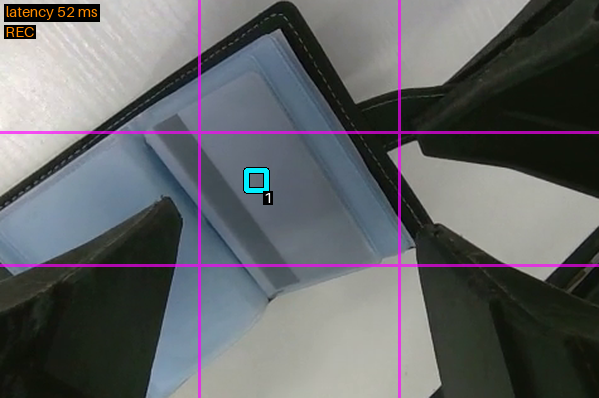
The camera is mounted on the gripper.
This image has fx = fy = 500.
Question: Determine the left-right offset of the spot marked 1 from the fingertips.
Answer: 0.016 m left.

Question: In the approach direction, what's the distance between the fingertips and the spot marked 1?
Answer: 0.034 m.

